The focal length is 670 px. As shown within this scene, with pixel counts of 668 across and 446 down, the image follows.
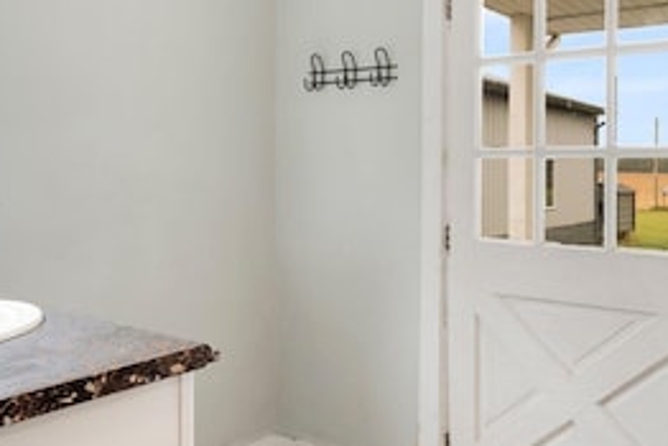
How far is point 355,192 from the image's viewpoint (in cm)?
260

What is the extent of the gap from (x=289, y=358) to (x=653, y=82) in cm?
177

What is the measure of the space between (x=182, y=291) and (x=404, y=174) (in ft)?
2.98

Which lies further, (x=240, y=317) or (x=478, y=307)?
(x=240, y=317)

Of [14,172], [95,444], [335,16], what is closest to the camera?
[95,444]

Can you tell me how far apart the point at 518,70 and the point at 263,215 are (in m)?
1.22

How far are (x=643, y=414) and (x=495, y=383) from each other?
51 centimetres

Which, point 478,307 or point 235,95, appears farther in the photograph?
point 235,95

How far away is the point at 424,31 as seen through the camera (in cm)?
234

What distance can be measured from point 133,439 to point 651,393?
57.1 inches

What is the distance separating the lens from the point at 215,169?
2664mm

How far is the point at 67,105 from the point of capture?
7.38 ft

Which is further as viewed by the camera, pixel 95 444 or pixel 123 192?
pixel 123 192

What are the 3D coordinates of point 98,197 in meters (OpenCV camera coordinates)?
(-0.74, -0.09, 2.34)

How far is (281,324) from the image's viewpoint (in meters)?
2.89

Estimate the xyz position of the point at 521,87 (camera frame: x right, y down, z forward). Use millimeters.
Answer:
(634, -454, 2168)

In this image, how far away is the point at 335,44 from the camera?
2632 millimetres

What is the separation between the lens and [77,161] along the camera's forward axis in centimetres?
228

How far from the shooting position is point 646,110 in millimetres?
1895

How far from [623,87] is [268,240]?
1.55 meters

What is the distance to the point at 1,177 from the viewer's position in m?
2.13

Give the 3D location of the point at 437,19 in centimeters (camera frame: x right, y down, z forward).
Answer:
(37, -71, 230)

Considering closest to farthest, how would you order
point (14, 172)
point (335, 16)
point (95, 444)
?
point (95, 444), point (14, 172), point (335, 16)
